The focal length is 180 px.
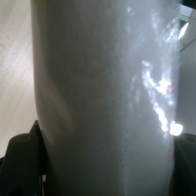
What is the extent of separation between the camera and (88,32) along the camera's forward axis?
5.4 cm

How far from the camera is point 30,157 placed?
63 mm

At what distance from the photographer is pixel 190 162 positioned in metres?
0.065

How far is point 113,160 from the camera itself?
6.2 centimetres

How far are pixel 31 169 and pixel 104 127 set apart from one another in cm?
2.8

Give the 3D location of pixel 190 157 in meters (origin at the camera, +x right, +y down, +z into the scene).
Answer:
(0.033, 0.022, 0.067)

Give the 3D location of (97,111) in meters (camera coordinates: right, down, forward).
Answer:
(0.000, 0.004, 0.059)

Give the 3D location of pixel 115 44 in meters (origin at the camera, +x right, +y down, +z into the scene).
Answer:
(0.005, -0.017, 0.056)

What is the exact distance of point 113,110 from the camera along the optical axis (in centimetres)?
5.9

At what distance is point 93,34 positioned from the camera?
5.4 centimetres

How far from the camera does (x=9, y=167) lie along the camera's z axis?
2.25 inches

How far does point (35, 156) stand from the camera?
0.064 m

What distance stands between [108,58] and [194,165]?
1.83 inches

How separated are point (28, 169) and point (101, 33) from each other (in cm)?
5.0

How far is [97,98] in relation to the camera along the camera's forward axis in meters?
0.058
